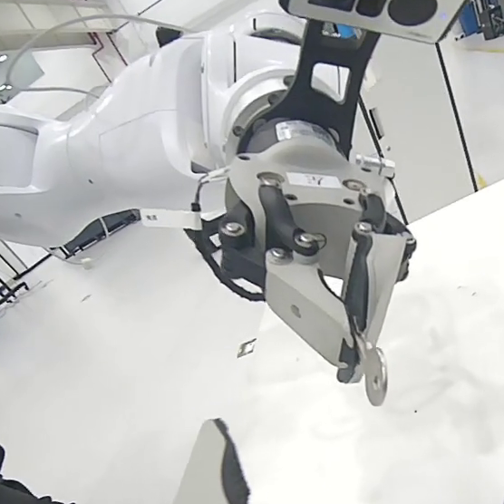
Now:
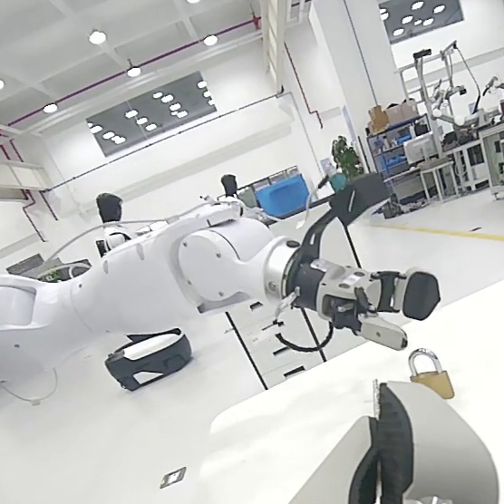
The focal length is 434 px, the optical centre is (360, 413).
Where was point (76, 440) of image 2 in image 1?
[158, 306]
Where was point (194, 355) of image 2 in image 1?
hidden
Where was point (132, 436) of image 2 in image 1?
[209, 303]
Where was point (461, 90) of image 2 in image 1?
out of view
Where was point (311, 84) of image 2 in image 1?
out of view
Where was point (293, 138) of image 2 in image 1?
out of view
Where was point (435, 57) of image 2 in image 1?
out of view
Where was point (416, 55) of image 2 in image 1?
out of view
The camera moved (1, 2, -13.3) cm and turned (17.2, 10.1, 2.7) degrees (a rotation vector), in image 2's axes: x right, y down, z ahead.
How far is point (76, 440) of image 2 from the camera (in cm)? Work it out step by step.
In image 1: (158, 306)
Lens distortion: too large to triangulate
Depth by eye: about 376.6 cm
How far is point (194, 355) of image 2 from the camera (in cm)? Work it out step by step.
In image 1: hidden, so can't triangulate
Depth by eye: about 481.3 cm
